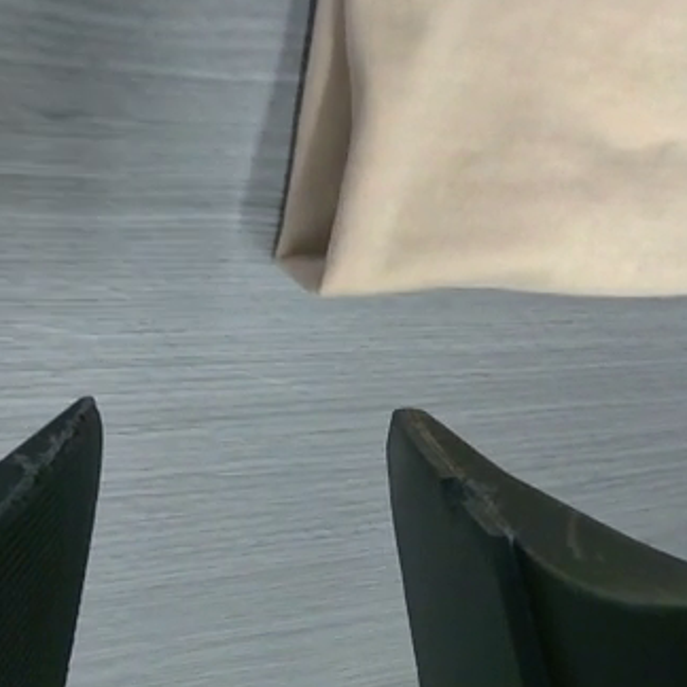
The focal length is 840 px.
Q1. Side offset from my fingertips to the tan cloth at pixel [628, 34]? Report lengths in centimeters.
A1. 10.2 centimeters right

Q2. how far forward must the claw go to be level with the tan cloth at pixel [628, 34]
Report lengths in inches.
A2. 4.7 inches

